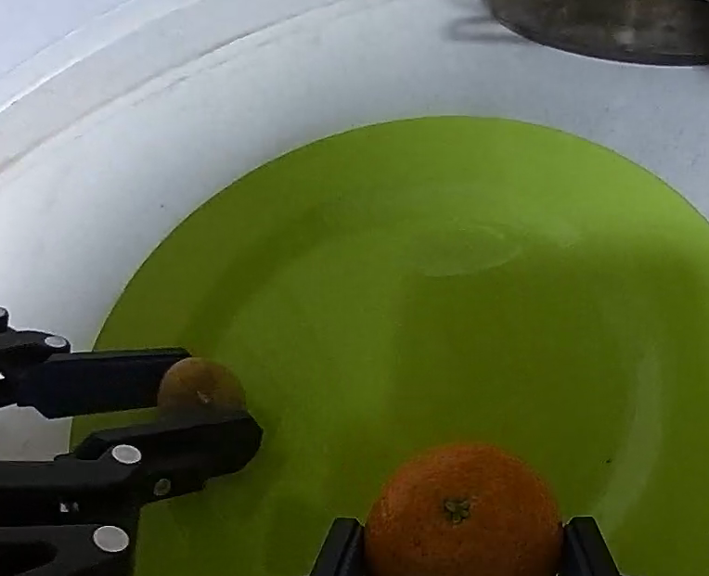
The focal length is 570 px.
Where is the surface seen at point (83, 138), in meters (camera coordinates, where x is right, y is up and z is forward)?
(-0.190, 0.108, 0.358)

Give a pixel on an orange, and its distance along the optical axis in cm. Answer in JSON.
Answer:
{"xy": [462, 537], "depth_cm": 9.3}

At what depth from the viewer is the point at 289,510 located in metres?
0.15

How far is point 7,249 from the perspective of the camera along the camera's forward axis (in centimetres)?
30.0

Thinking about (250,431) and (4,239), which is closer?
(250,431)

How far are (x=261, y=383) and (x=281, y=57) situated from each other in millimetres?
240

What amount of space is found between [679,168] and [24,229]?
348mm

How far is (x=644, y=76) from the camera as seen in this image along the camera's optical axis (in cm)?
25.2

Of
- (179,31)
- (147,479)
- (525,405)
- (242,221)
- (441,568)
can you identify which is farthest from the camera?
(179,31)

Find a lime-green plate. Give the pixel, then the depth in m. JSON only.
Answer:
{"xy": [455, 259], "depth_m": 0.193}

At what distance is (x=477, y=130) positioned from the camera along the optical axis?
21.3 centimetres

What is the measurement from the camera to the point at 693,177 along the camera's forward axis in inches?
7.86

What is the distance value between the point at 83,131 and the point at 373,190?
26.1cm

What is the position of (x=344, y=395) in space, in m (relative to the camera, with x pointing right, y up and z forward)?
(-0.003, -0.032, 0.172)

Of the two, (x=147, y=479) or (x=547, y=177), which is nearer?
(x=147, y=479)

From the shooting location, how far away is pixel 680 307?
0.15 meters

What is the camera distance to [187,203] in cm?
26.6

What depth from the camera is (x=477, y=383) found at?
16.2 centimetres

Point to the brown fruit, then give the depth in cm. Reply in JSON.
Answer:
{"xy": [200, 384], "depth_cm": 15.8}

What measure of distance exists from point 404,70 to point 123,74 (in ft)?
0.70
